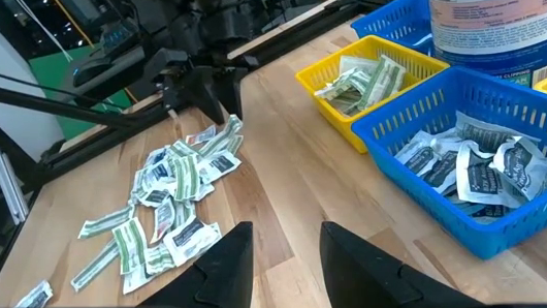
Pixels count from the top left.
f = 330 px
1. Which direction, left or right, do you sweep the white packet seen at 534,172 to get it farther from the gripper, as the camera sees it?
right
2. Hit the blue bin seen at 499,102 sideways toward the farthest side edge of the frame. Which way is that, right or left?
left
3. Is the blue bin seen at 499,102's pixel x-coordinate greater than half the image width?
yes
